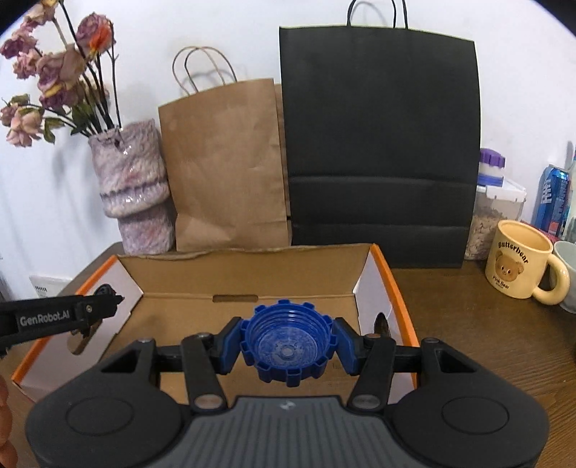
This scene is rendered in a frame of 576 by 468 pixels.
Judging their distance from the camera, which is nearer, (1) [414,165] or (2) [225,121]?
(1) [414,165]

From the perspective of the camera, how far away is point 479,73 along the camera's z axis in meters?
0.28

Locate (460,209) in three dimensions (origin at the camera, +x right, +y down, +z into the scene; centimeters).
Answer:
(22.9, -6.7, 30.0)

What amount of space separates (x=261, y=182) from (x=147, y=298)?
0.761 feet

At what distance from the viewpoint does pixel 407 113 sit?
259 millimetres

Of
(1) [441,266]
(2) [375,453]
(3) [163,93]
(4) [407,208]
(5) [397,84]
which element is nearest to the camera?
(2) [375,453]

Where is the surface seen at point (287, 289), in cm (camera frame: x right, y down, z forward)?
(-0.2, 3.6, 31.4)

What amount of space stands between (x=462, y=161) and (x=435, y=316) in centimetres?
19.5

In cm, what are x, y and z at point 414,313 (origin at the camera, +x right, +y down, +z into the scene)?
(14.2, 6.1, 27.6)

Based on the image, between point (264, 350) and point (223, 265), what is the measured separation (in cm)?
19.3

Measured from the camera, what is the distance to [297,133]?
296 mm

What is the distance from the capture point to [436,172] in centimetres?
28.6

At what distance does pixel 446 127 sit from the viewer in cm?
25.4

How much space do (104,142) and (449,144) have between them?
1.582ft

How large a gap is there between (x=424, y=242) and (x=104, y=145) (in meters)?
0.49

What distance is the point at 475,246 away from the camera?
0.34 meters

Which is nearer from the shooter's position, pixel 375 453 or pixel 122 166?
pixel 375 453

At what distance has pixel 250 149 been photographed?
14.05 inches

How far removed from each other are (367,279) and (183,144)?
0.34 metres

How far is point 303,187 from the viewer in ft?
1.07

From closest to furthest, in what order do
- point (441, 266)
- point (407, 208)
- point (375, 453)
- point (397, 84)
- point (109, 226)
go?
point (375, 453), point (397, 84), point (407, 208), point (441, 266), point (109, 226)

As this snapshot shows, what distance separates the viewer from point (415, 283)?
0.32m

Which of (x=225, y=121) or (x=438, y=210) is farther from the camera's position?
(x=225, y=121)
